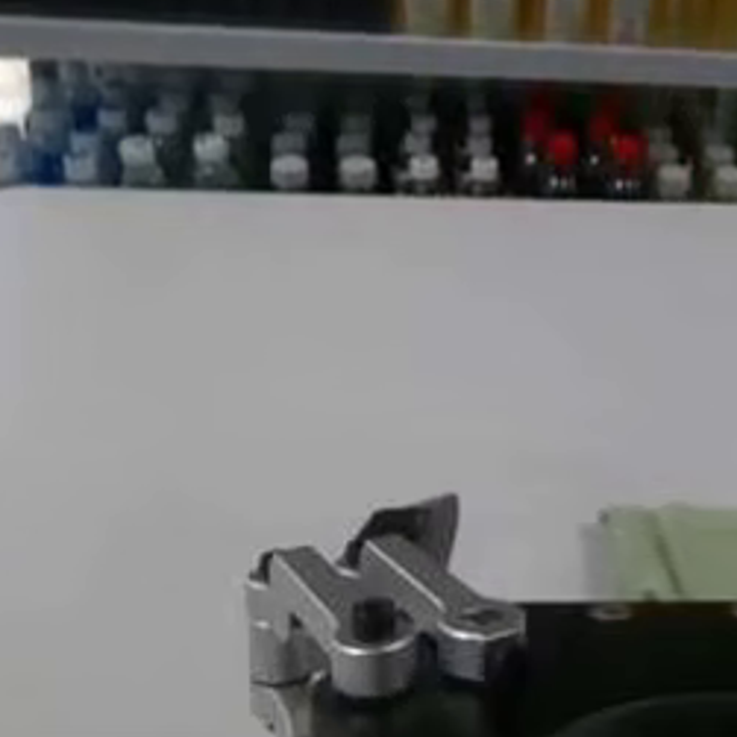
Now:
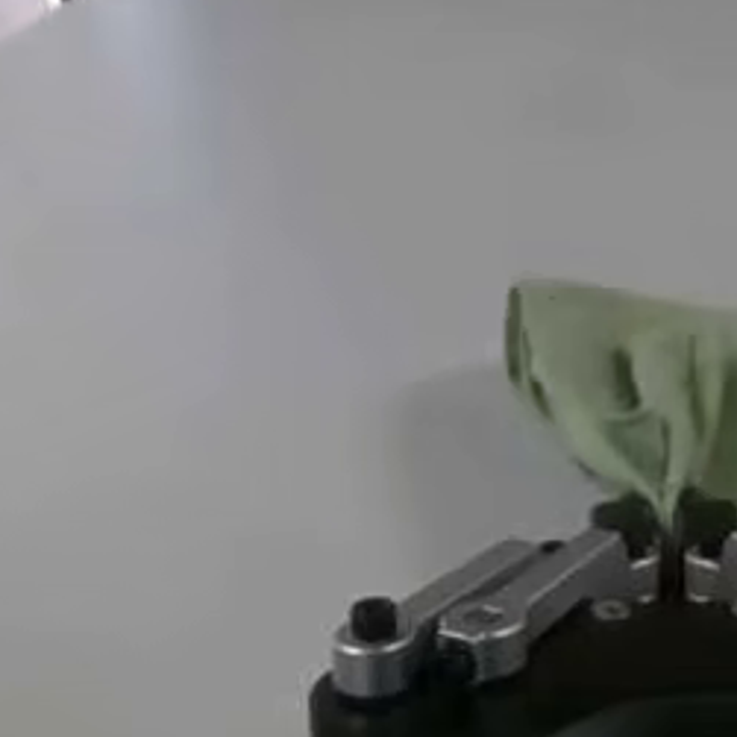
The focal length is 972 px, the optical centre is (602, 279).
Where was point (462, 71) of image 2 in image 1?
[443, 419]
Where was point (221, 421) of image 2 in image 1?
out of view
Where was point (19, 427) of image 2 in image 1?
out of view
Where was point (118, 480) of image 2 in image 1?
out of view
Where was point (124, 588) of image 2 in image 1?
out of view
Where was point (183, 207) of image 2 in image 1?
out of view
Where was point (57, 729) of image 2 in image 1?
out of view
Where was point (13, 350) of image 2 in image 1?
out of view
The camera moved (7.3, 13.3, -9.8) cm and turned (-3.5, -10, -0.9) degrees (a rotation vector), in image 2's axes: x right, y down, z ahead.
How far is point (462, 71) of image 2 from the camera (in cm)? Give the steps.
Match in image 1: (443, 419)
Lens distortion: small
Without the rotation = (443, 419) rotated by (3.5, 10, 0.9) degrees = (613, 356)
Disparity in y = 356 - 71 = 285 px
Pixels from centre = 356 - 279 = 77 px
Depth = (focal length * move down - pixels from centre * move ahead) / disparity = (972 * 13.3 - 77 * (-9.8)) / 285 = (12927.6 - (-754.6)) / 285 = 13682.2 / 285 = 48.0 cm
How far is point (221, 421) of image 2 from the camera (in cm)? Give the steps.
Match in image 1: out of view, so can't triangulate
Depth by eye ~ 27.4 cm
